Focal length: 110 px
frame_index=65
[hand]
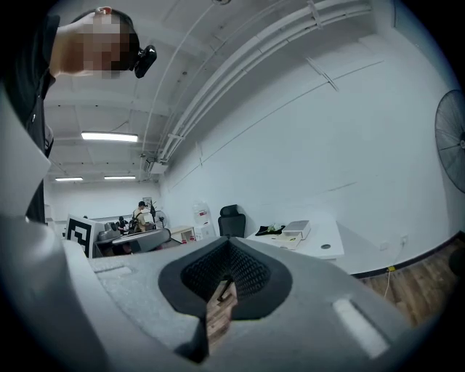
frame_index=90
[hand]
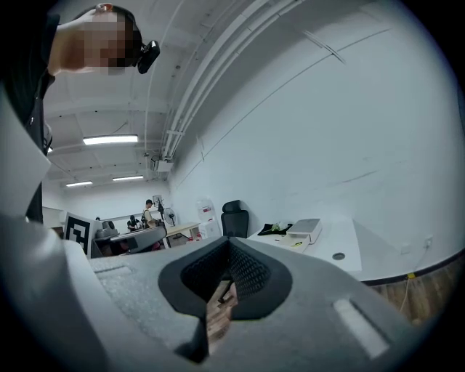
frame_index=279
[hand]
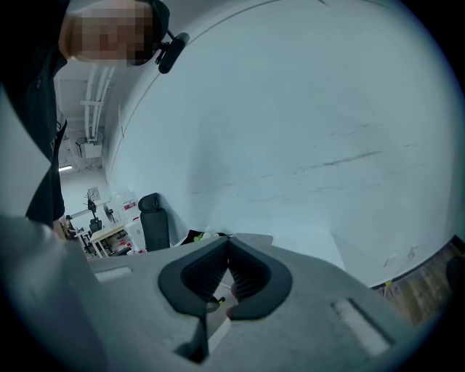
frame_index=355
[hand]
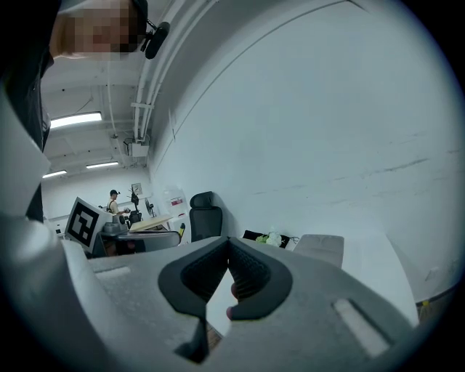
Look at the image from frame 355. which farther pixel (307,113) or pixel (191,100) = pixel (191,100)
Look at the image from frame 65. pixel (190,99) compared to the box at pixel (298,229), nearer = box at pixel (298,229)
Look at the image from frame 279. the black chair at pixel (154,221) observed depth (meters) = 0.88
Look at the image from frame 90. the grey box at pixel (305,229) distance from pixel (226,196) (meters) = 1.25
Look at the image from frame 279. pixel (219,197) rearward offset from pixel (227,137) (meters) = 0.10
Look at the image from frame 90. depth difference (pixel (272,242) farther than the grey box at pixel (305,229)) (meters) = 0.15
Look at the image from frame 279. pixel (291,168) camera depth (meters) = 0.41
